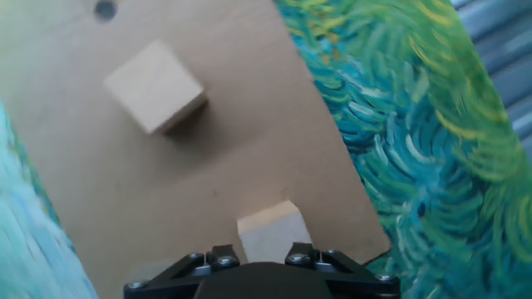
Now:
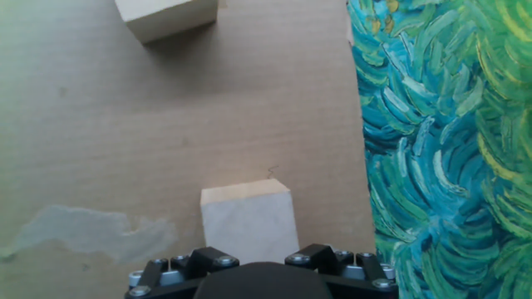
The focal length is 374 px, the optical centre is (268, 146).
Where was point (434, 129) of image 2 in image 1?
[398, 120]
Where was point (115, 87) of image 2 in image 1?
[152, 172]
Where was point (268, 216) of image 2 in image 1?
[288, 231]
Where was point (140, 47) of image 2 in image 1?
[161, 137]
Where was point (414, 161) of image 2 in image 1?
[391, 150]
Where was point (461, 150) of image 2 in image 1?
[426, 128]
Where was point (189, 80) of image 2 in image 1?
[202, 148]
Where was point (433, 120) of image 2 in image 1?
[395, 113]
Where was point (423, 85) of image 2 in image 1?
[378, 89]
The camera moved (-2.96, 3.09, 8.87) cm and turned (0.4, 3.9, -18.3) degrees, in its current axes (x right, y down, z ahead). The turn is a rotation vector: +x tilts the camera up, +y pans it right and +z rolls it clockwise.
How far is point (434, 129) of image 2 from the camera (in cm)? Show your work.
Same point in image 1: (398, 120)
Lens distortion: small
With the camera's turn undone = (398, 120) rotated by (-0.4, -3.9, 18.3) degrees = (372, 160)
Disparity in x = 372 - 434 = -62 px
Pixels from centre = 372 - 268 = 104 px
Depth = (focal length * move right - pixels from centre * move ahead) / disparity = (374 * (-2.96) - 104 * 8.87) / (-62) = (-1107.04 - 922.48) / (-62) = -2029.52 / (-62) = 32.7 cm
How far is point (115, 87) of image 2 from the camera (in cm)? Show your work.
Same point in image 1: (152, 172)
Lens distortion: small
With the camera's turn undone = (152, 172) rotated by (-0.4, -3.9, 18.3) degrees = (121, 132)
Disparity in y = 132 - 87 = 45 px
Pixels from centre = 132 - 146 = -14 px
Depth = (focal length * move down - pixels from centre * move ahead) / disparity = (374 * 3.09 - (-14) * 8.87) / 45 = (1155.66 - (-124.18)) / 45 = 1279.84 / 45 = 28.4 cm
